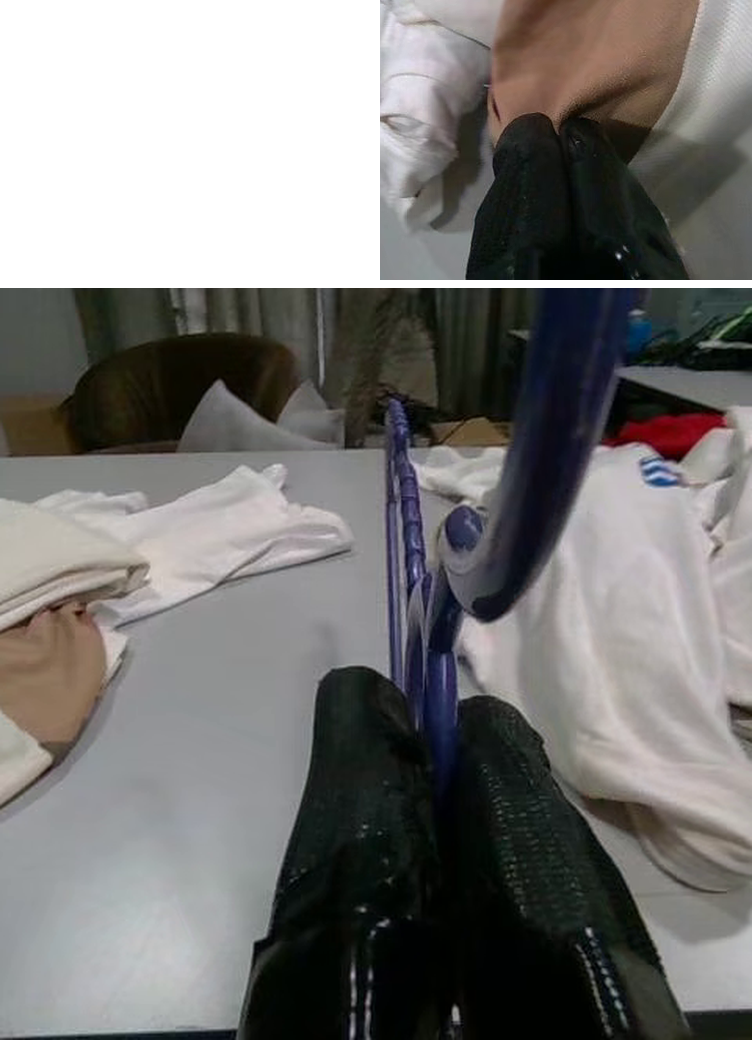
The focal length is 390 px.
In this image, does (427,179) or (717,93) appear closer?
(717,93)

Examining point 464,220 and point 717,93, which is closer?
point 717,93

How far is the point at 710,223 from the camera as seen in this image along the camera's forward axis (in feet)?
0.32

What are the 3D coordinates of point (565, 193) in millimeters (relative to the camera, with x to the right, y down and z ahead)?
(0, 9, 69)

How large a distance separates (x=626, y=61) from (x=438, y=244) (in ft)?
0.54

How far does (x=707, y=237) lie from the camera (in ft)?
0.32

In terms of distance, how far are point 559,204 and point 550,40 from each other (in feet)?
0.19

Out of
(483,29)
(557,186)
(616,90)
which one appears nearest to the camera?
(557,186)

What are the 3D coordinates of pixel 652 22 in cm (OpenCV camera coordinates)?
(1.9, -2.6, 8.7)

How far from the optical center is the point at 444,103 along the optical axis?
0.15 metres

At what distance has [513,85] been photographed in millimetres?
116

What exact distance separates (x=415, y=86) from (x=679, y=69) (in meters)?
0.11

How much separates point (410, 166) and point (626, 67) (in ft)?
0.36

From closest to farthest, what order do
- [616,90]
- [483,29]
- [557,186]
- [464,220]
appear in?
[557,186] < [616,90] < [483,29] < [464,220]

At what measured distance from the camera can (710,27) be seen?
0.267ft

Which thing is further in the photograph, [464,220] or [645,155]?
[464,220]

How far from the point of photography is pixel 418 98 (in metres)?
0.15

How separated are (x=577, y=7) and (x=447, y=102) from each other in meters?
0.08

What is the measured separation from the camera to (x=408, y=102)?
151 mm

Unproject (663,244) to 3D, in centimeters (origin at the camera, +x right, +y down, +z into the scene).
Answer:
(1.6, 1.7, 6.7)

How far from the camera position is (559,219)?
6.3 cm

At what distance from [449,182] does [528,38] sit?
0.12 meters

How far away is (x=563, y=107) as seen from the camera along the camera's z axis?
0.10 metres
